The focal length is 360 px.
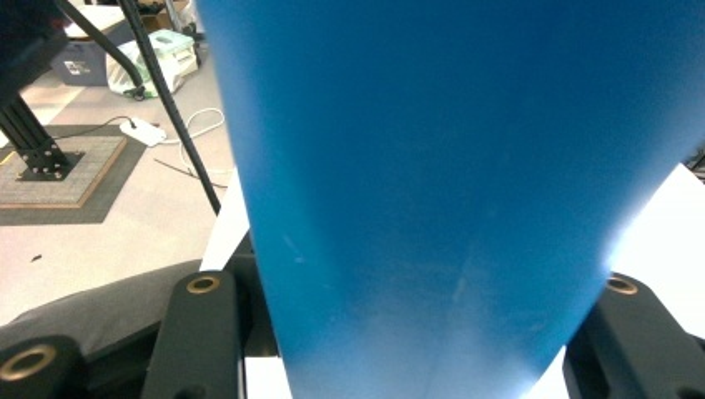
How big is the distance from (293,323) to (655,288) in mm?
392

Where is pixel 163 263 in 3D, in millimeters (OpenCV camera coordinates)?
(-584, 201, 1116)

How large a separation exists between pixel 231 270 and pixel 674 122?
0.080 metres

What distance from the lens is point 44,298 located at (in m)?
1.027

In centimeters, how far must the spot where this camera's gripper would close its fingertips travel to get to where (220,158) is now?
150.0

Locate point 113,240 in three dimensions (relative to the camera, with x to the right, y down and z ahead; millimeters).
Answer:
(-781, 136, 1178)

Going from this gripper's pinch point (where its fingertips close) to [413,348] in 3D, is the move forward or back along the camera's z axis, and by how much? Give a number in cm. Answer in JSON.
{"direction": "back", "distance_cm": 4.6}

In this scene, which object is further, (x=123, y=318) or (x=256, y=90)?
(x=123, y=318)

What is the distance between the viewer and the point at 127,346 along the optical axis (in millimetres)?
69

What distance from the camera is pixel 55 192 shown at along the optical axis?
4.244 feet

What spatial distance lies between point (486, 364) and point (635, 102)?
5.4 cm

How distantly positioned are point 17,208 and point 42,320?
1255mm

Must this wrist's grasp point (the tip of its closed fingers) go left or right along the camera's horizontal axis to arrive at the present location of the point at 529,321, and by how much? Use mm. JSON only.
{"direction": "right", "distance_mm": 22}

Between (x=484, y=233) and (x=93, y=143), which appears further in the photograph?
(x=93, y=143)

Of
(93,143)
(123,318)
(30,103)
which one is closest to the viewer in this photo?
(123,318)

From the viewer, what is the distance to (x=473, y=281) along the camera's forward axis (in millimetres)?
55

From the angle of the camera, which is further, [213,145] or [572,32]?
[213,145]

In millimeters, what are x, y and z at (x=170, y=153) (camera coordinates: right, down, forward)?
(-758, -188, 1504)

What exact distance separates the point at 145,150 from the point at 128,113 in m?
0.327

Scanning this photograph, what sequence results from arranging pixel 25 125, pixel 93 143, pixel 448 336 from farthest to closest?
pixel 93 143 > pixel 25 125 > pixel 448 336

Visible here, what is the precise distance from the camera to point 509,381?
0.075 metres

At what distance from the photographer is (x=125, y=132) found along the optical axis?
1.563 m

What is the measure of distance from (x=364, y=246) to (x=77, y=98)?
2267mm

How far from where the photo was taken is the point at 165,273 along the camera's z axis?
41.4 centimetres

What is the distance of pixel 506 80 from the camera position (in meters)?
0.037

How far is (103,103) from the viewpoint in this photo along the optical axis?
1.757 meters

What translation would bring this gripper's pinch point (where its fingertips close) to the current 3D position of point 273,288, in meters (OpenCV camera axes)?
(-0.023, 0.010, -0.046)
